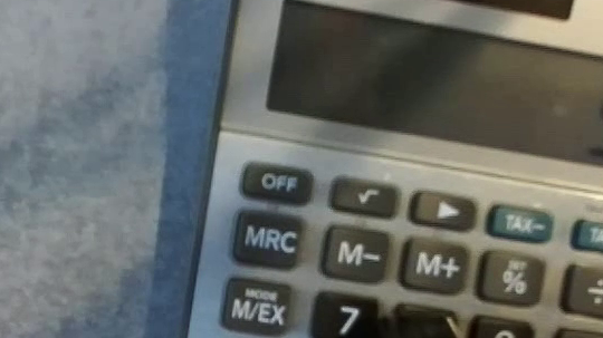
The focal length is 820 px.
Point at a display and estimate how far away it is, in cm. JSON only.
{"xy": [377, 73], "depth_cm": 17.0}
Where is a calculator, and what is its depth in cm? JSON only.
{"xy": [477, 45], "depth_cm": 17.0}
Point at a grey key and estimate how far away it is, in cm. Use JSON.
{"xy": [596, 287], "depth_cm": 17.8}
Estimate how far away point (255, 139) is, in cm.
17.0
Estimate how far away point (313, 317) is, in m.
0.173
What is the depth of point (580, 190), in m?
0.177
